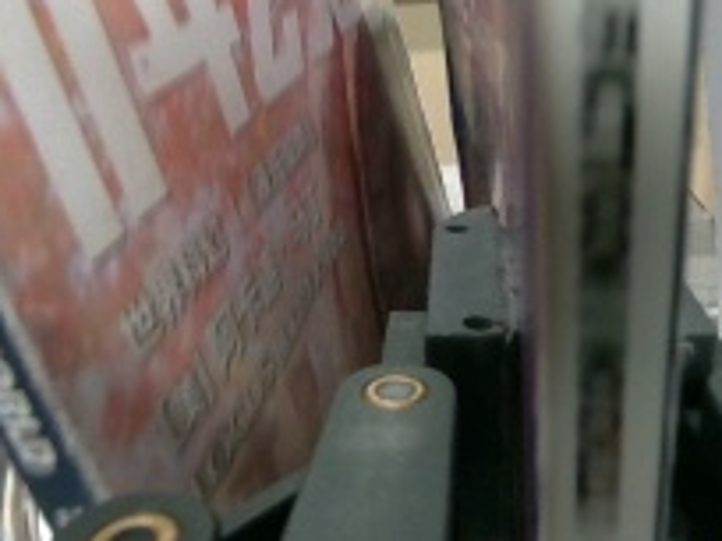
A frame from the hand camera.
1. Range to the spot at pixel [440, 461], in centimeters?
6.3 cm
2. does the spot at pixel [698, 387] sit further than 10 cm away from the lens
No
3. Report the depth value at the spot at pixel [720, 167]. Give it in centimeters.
22.7 cm
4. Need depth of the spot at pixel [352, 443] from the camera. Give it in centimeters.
6.6 cm
